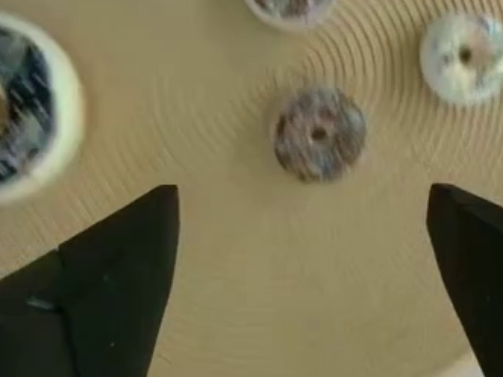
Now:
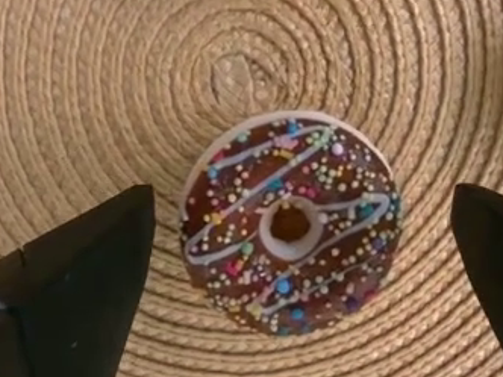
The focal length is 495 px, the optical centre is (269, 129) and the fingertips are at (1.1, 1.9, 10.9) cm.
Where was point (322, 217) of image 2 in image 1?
[332, 128]
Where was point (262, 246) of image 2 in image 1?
[309, 142]
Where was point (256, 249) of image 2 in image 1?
[307, 143]
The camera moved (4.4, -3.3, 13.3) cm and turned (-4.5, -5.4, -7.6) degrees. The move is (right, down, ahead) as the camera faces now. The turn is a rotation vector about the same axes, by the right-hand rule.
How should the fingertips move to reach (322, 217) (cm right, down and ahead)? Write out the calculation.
Same point in image 1: (332, 128)
Lens distortion: small
Without the rotation = (332, 128) rotated by (4.5, 5.4, 7.6) degrees = (382, 100)
Parallax in y = 100 - 217 = -117 px
Pixels from centre = 100 - 129 = -29 px
Depth = (focal length * move down - pixels from centre * move ahead) / parallax = (495 * (-3.3) - (-29) * 13.3) / (-117) = (-1633.5 - (-385.7)) / (-117) = -1247.8 / (-117) = 10.7 cm
Right of the camera = (x - centre x) * depth / focal length = (322 - 269) * 10.7 / 495 = 1.1 cm
Down from the camera = (y - centre y) * depth / focal length = (217 - 129) * 10.7 / 495 = 1.9 cm
Offset = (right, down, depth) - fingertips = (1.1, 1.9, 10.7) - (1.1, 1.9, 10.9) = (0.0, 0.0, -0.2) cm
Would closing now pinch that exact spot? yes
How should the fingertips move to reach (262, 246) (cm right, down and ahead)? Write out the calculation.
Same point in image 1: (309, 142)
Lens distortion: small
Without the rotation = (309, 142) rotated by (4.5, 5.4, 7.6) degrees = (357, 111)
Parallax in y = 111 - 246 = -135 px
Pixels from centre = 111 - 129 = -18 px
Depth = (focal length * move down - pixels from centre * move ahead) / parallax = (495 * (-3.3) - (-18) * 13.3) / (-135) = (-1633.5 - (-239.4)) / (-135) = -1394.1 / (-135) = 10.3 cm
Right of the camera = (x - centre x) * depth / focal length = (262 - 269) * 10.3 / 495 = -0.1 cm
Down from the camera = (y - centre y) * depth / focal length = (246 - 129) * 10.3 / 495 = 2.4 cm
Offset = (right, down, depth) - fingertips = (-0.1, 2.4, 10.3) - (1.1, 1.9, 10.9) = (-1.2, 0.5, -0.6) cm
Would closing now pinch that exact spot? yes
